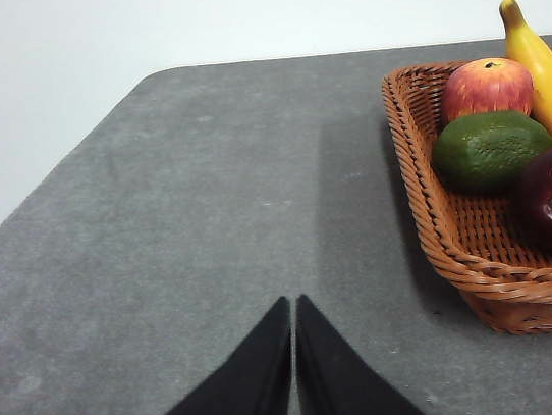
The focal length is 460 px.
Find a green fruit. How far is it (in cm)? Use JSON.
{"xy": [484, 149], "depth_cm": 30.8}
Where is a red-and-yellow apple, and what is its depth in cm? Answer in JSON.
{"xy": [488, 85], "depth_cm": 35.3}
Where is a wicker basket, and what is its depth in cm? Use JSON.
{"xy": [522, 289], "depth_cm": 19.7}
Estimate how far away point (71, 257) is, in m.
0.342
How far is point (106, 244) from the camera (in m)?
0.351
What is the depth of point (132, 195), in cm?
40.8
